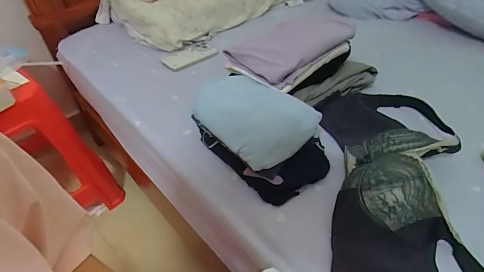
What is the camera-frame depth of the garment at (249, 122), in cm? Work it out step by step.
Edges: (214, 80), (298, 151)
Real size across the line of sight ~ 18.7 cm
Size in the image = sqrt((298 - 214)**2 + (151 - 80)**2) = 110 px
Focal length ~ 310 px
Depth = focal length * real size / size in the image = 310 * 18.7 / 110 = 52.7 cm
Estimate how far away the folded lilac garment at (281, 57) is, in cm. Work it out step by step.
Edges: (246, 73), (352, 25)
Real size across the line of sight ~ 23.6 cm
Size in the image = sqrt((352 - 246)**2 + (73 - 25)**2) = 116 px
Depth = focal length * real size / size in the image = 310 * 23.6 / 116 = 63.1 cm
